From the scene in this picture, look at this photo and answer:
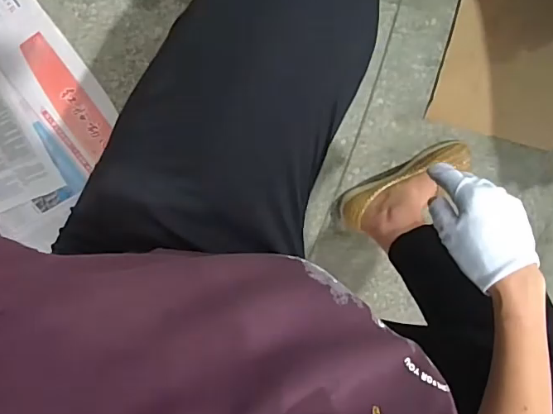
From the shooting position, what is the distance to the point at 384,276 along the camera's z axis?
3.158ft

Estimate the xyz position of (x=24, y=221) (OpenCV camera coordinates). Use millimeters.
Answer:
(-400, 26, 745)

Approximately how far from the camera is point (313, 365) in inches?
9.41

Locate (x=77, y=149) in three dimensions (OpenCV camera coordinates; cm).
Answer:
(-28.6, -8.3, 69.4)

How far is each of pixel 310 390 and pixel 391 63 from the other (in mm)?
599

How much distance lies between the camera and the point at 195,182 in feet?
1.285

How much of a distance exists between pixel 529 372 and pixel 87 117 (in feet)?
2.054

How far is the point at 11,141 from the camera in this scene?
66.5 centimetres

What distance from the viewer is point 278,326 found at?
0.241m

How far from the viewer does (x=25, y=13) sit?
57.1 centimetres

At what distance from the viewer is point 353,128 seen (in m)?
0.770

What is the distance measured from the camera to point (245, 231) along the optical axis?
42.1cm

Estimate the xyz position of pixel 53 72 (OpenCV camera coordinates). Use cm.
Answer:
(-29.7, -18.5, 62.6)

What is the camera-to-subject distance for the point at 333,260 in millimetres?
905
